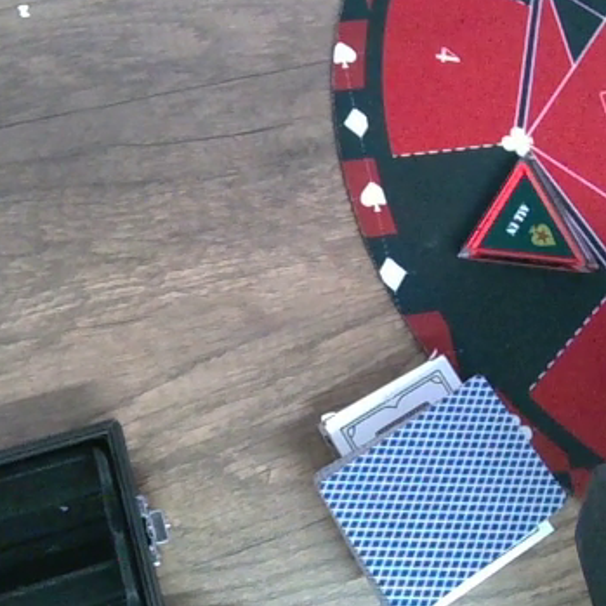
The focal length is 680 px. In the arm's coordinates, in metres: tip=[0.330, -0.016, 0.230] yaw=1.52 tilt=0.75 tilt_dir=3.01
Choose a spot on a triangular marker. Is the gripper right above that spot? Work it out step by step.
Triangular marker: pixel (526, 228)
Going straight down, the gripper lands at: (229, 494)
Gap right in the image ≈ 0.151 m
Gap up in the image ≈ 0.128 m
Image right, in the arm's axes = (cos(yaw), sin(yaw)) = (cos(1.52), sin(1.52)) = (0.051, 0.999)
Image up, in the arm's axes = (-sin(yaw), cos(yaw)) = (-0.999, 0.051)
Move = gap right × image right + gap up × image up = 0.151 × (0.051, 0.999) + 0.128 × (-0.999, 0.051) = (-0.120, 0.157) m
Target = tip + move = (0.330, -0.016) + (-0.120, 0.157) = (0.210, 0.141) m
Length of the move = √((-0.120)² + 0.157²) = 0.198 m
Lined up (within 0.02 m)? 0.198 ≥ 0.02, so no
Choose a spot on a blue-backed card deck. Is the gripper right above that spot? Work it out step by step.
Blue-backed card deck: pixel (450, 494)
Going straight down, the gripper lands at: (229, 494)
Gap right in the image ≈ 0.089 m
Gap up in the image ≈ 0.000 m
Image right, in the arm's axes = (cos(yaw), sin(yaw)) = (cos(1.52), sin(1.52)) = (0.051, 0.999)
Image up, in the arm's axes = (-sin(yaw), cos(yaw)) = (-0.999, 0.051)
Move = gap right × image right + gap up × image up = 0.089 × (0.051, 0.999) + 0.000 × (-0.999, 0.051) = (0.005, 0.089) m
Target = tip + move = (0.330, -0.016) + (0.005, 0.089) = (0.335, 0.073) m
Length of the move = √(0.005² + 0.089²) = 0.089 m
Lined up (within 0.02 m)? 0.089 ≥ 0.02, so no
